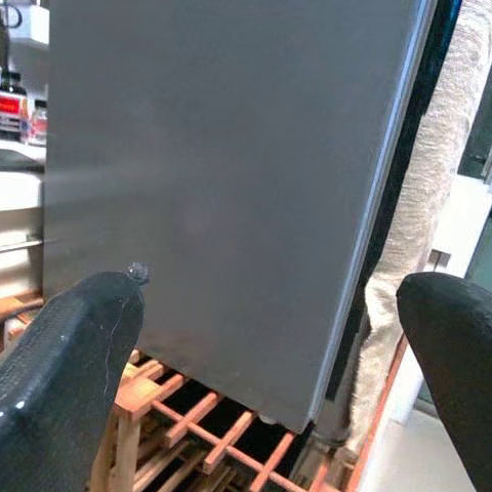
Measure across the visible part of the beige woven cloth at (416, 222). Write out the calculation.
Real size ≈ 3.3 cm
Opposite edges: (394, 215), (435, 228)
Size in pixels = sqrt((435 - 394)^2 + (228 - 215)^2) = 43 px
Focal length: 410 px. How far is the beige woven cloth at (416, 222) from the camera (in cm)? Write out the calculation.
Depth = focal length * real size / size in pixels = 410 * 3.3 / 43 = 31.5 cm
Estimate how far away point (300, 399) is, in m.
0.40
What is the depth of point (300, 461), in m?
0.42
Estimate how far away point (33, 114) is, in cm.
71.9
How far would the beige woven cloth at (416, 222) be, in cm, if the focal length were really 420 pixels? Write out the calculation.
Depth = focal length * real size / size in pixels = 420 * 3.3 / 43 = 32.2 cm
